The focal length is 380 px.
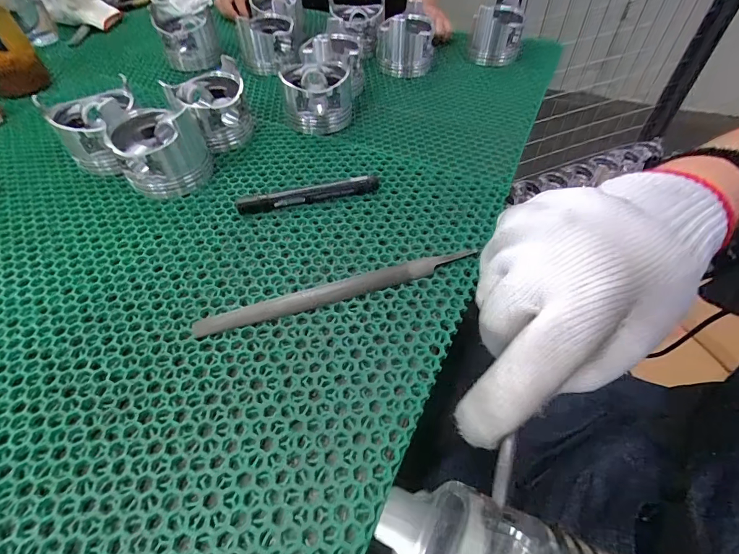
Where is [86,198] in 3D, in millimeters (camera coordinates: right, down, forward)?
(-296, -82, 403)

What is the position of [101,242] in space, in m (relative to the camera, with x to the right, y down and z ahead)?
(-0.253, -0.033, 0.364)

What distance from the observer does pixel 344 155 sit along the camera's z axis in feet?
1.462

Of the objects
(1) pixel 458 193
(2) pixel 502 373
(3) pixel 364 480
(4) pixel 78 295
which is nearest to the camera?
(2) pixel 502 373

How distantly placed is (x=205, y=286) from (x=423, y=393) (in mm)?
203

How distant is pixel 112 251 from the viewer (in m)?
0.356

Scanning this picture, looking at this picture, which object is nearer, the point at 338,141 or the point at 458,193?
the point at 458,193

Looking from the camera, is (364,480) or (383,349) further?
(383,349)

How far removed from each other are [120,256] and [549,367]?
36.6 centimetres

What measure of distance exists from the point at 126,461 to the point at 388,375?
0.178m

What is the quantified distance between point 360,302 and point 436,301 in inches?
2.50

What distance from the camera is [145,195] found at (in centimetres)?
40.3

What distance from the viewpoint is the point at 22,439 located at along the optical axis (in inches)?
9.96

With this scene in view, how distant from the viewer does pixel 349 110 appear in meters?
0.489

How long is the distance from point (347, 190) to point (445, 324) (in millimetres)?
173

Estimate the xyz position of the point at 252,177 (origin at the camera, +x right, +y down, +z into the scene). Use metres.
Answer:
(-0.128, -0.109, 0.422)

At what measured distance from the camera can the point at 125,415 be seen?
26.3cm

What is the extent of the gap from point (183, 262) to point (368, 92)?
0.363 m

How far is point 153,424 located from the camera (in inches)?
10.17

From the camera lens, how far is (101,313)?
31.3cm

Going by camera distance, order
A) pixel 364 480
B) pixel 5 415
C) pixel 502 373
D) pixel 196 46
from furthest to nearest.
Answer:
1. pixel 196 46
2. pixel 5 415
3. pixel 364 480
4. pixel 502 373

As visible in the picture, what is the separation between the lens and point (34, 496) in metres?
0.232

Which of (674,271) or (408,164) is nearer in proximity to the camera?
(674,271)
